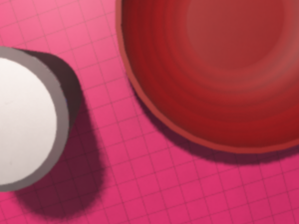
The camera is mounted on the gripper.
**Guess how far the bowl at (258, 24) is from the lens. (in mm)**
Roughly 292 millimeters from the viewpoint.

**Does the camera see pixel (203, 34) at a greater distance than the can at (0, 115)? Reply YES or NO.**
YES

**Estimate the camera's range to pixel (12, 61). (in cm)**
Maybe 15.2 centimeters.

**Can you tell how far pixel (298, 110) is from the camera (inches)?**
Approximately 11.1 inches.

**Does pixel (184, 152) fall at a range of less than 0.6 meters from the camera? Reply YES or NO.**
YES

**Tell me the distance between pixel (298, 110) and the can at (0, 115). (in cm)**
About 18.7 centimeters apart.

